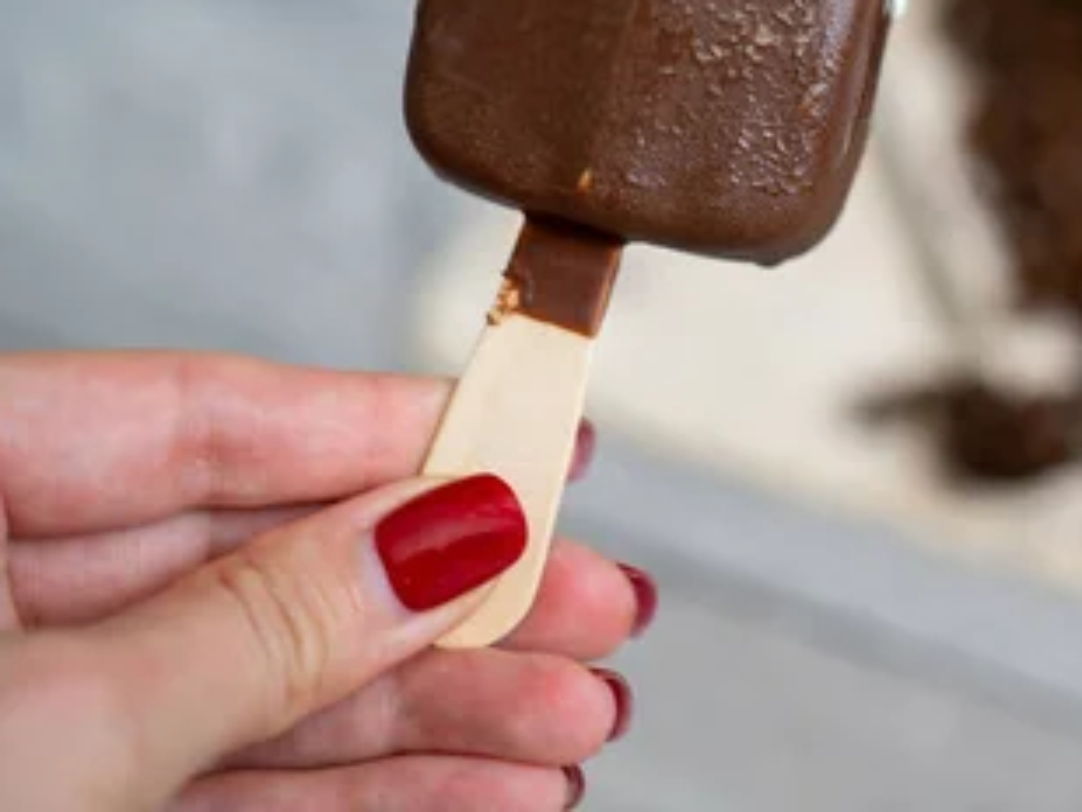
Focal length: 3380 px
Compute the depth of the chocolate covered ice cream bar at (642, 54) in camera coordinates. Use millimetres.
370 millimetres
